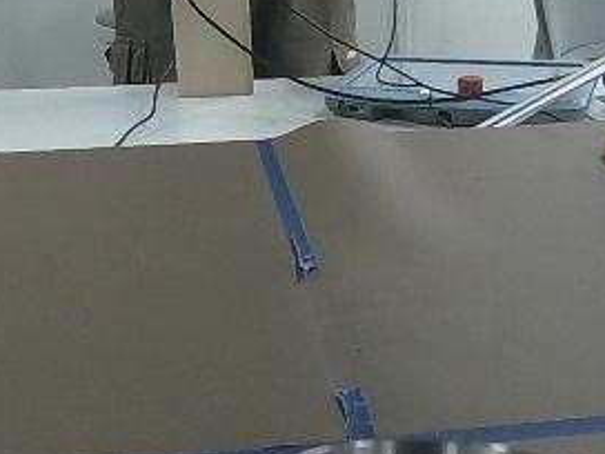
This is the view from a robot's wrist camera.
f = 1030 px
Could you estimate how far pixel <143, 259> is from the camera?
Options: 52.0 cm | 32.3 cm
52.0 cm
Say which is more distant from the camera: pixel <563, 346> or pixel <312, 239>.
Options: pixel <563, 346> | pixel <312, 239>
pixel <312, 239>
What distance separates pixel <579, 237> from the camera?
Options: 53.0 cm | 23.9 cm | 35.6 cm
53.0 cm
